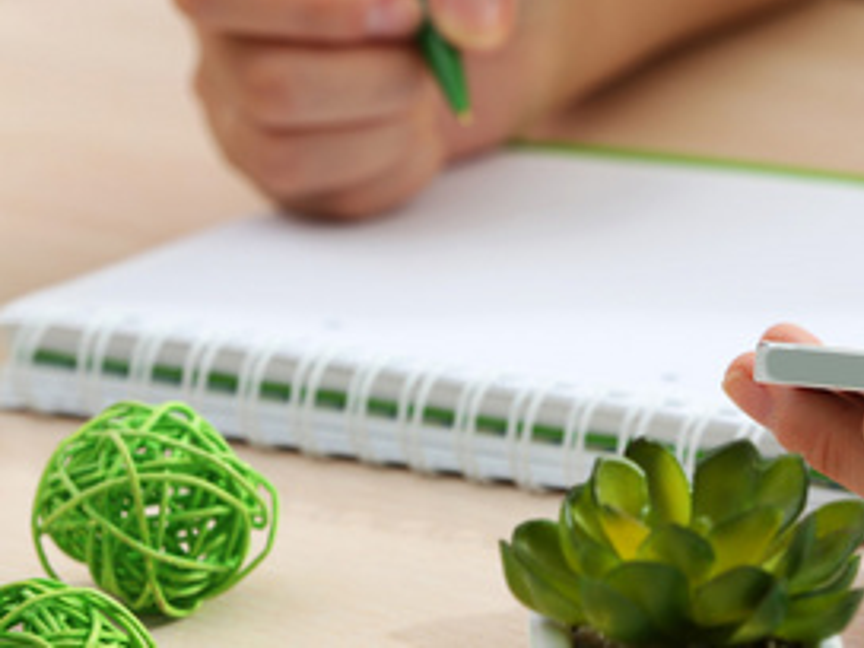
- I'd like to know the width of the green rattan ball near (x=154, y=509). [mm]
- About 54 mm.
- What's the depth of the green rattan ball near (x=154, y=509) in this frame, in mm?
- About 923 mm.
